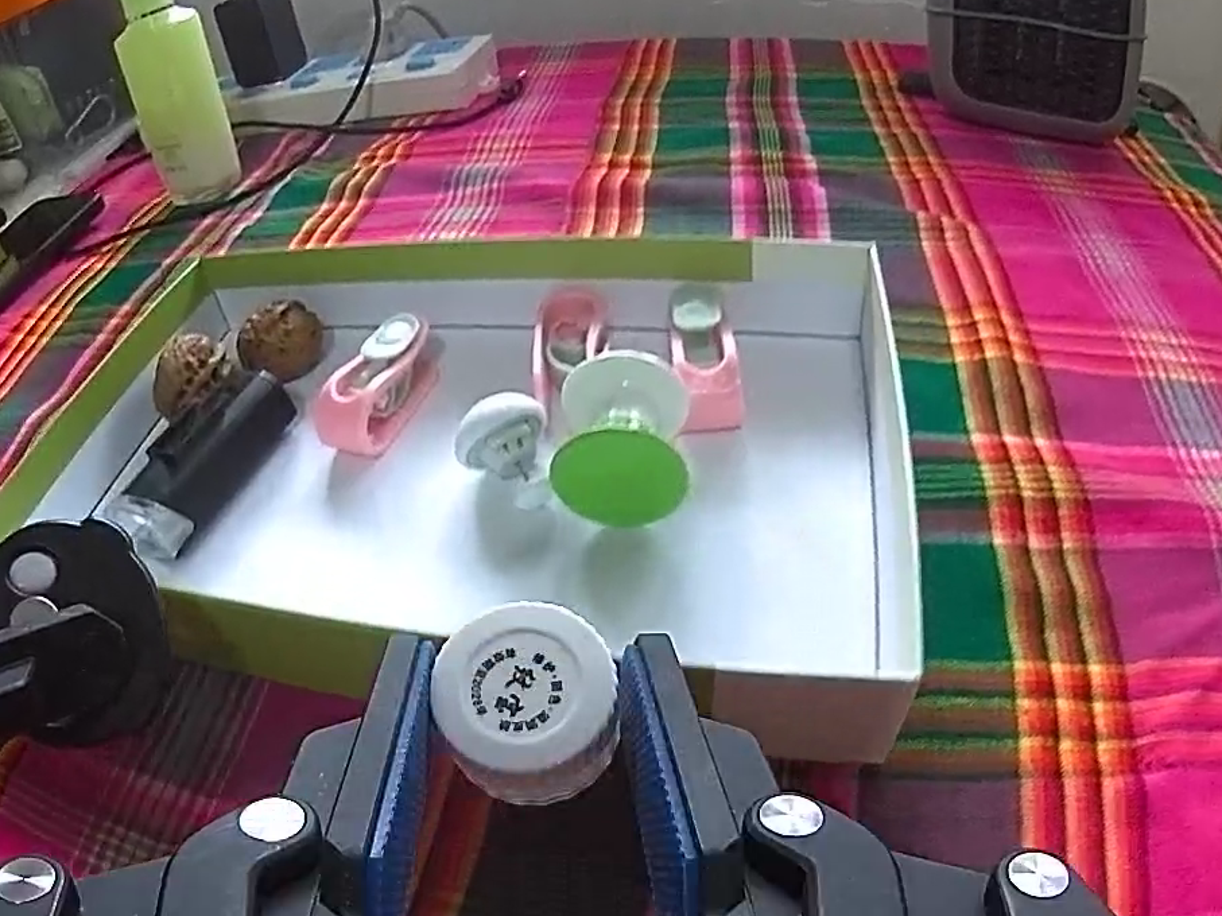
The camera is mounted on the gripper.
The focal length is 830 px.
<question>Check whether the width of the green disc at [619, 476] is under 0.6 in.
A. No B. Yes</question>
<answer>A. No</answer>
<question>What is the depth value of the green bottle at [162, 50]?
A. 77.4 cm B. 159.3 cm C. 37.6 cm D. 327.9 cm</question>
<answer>C. 37.6 cm</answer>
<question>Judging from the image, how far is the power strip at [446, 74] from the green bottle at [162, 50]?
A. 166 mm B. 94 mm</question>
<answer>A. 166 mm</answer>
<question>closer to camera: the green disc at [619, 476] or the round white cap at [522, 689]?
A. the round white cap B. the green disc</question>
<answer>A. the round white cap</answer>
